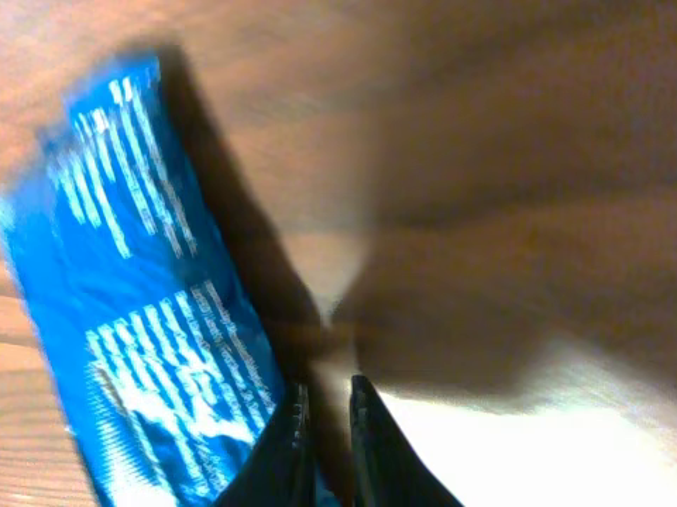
**I want to know how far point (198,258) is from point (68,309). Report lengths in m. Use a full sentence.**
The segment joining point (198,258) and point (68,309) has a length of 0.039 m.

**Range to point (68,309) in m? Use a full sentence.**
Point (68,309) has a depth from the camera of 0.107 m.

**Say the depth of point (421,311). Report lengths in m. Use a full sentence.**
From the viewpoint of this photo, point (421,311) is 0.095 m away.

**What depth would a depth sensor at the camera report for point (90,317) in m? Use a full sentence.**
Point (90,317) is at a depth of 0.104 m.

**How much distance separates the camera from point (198,258) in m? Use a full sentence.**
The camera depth at point (198,258) is 0.096 m.

